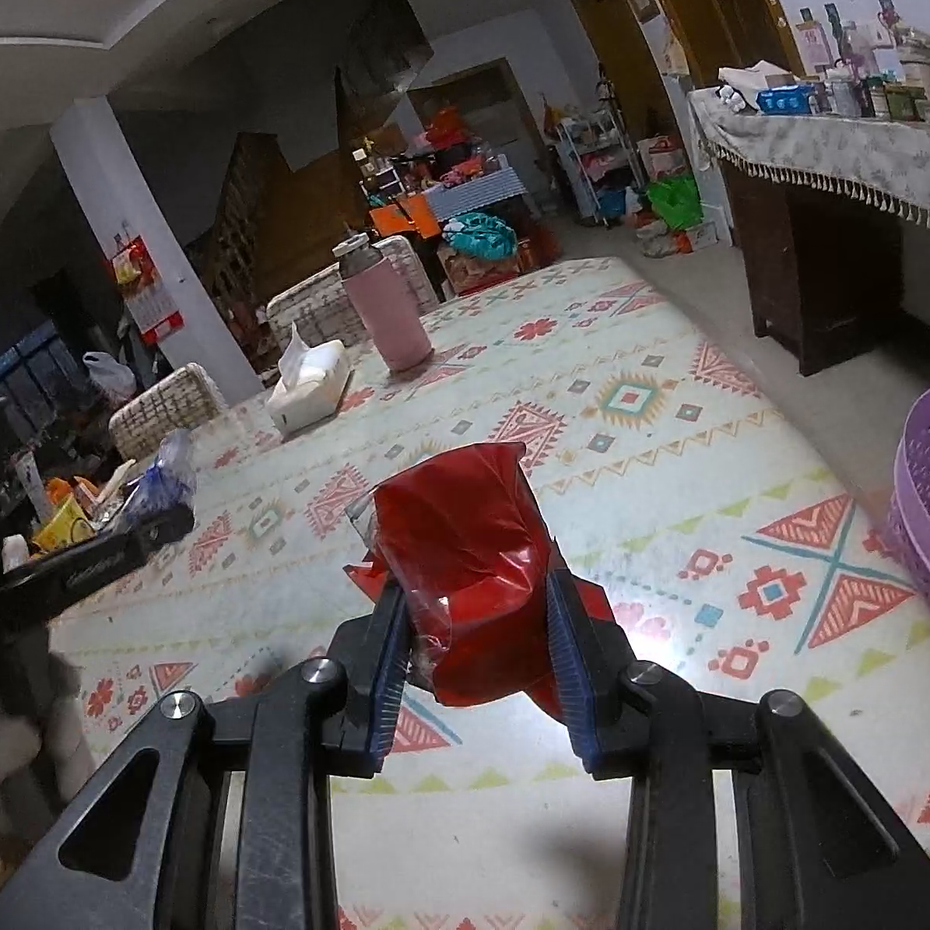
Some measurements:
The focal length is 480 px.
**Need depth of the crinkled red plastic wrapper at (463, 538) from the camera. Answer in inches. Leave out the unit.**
4.5

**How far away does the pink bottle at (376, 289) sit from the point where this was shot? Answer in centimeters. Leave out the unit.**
56.7

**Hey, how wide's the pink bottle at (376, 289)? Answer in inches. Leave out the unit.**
2.9

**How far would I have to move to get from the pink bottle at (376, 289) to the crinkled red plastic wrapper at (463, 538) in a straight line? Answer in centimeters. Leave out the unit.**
52.2

